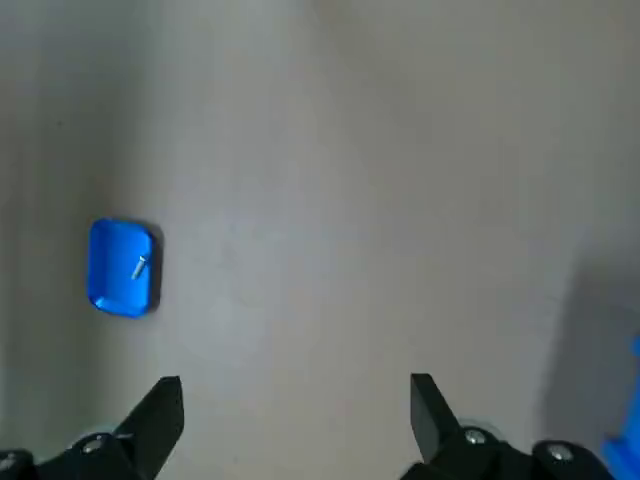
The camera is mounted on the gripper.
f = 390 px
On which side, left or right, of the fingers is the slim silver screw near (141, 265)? Left
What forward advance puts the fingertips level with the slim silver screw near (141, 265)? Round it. 11 inches
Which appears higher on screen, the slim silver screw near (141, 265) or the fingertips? The slim silver screw near (141, 265)
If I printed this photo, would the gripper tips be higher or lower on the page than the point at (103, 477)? Higher
